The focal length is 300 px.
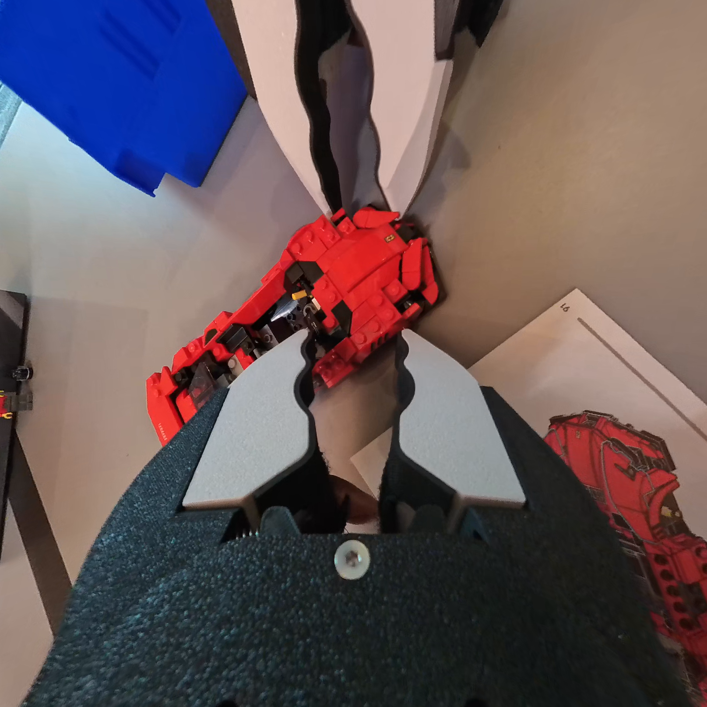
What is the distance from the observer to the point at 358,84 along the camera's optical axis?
0.541ft

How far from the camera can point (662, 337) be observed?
0.109 metres

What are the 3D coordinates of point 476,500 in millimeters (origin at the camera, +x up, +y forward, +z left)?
(-31, 62, -26)

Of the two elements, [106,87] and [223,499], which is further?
[106,87]

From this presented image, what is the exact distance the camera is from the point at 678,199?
0.110 metres

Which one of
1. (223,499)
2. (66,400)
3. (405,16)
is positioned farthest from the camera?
(66,400)

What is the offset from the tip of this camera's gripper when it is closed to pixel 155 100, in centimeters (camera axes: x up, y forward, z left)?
(12.5, 1.3, 10.5)

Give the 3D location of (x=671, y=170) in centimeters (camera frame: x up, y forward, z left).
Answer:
(6.9, 11.1, -11.9)

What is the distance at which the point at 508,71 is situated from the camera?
0.444ft

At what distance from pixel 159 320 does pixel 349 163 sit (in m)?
0.169

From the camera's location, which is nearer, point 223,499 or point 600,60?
point 223,499

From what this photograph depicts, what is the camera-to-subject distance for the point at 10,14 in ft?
0.357

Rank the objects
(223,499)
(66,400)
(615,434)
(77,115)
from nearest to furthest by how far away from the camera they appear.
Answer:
(223,499), (615,434), (77,115), (66,400)

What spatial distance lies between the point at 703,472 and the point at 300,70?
0.665 feet

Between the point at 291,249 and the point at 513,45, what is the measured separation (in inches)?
5.38

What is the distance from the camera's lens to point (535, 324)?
0.411ft

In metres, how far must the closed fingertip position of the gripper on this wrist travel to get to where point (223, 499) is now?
0.094

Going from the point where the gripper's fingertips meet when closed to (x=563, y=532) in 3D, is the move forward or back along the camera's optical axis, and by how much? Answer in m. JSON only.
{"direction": "back", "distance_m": 0.088}

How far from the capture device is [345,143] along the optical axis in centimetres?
16.6

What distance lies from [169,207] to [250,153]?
0.252 feet

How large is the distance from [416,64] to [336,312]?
0.290 ft

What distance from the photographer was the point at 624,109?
118 mm

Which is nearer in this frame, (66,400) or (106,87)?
(106,87)

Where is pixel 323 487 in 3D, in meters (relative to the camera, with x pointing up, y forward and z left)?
(-0.050, 0.112, 0.011)

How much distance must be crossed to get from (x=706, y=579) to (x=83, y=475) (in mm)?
368

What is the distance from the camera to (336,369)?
0.450 ft

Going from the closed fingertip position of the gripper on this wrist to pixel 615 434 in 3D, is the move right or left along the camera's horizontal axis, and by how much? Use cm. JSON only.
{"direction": "right", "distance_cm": 10.0}
